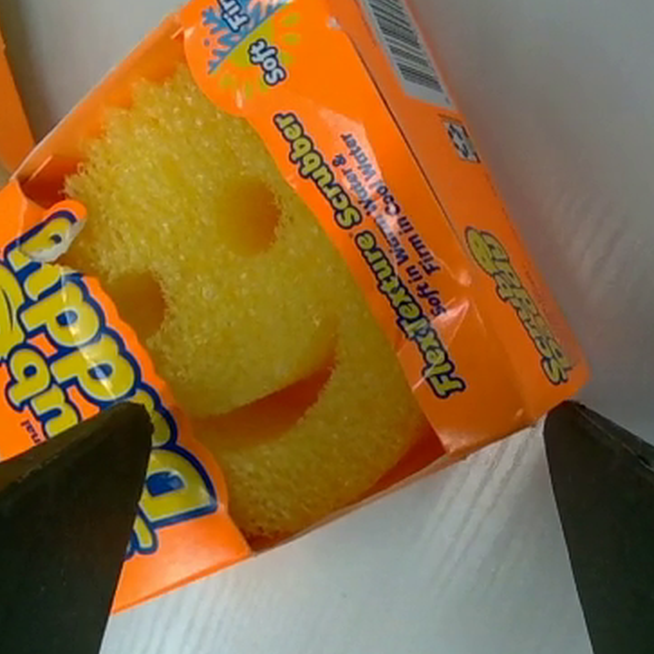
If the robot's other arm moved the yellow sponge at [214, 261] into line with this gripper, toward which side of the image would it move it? right
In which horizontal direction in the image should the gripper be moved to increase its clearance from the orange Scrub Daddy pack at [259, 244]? right
